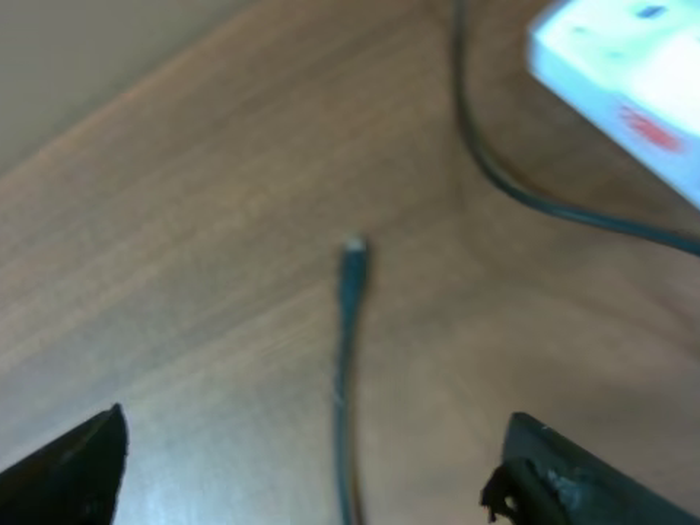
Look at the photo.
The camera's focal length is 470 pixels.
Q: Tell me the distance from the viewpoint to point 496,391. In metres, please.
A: 0.178 m
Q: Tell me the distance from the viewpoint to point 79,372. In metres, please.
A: 0.243 m
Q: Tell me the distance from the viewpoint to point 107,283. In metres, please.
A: 0.263 m
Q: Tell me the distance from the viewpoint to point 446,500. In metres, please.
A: 0.168 m
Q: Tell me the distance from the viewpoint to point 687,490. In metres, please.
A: 0.150 m
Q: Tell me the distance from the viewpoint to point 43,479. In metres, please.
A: 0.063 m
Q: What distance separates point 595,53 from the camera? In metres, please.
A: 0.192 m
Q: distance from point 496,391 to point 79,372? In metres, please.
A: 0.209 m
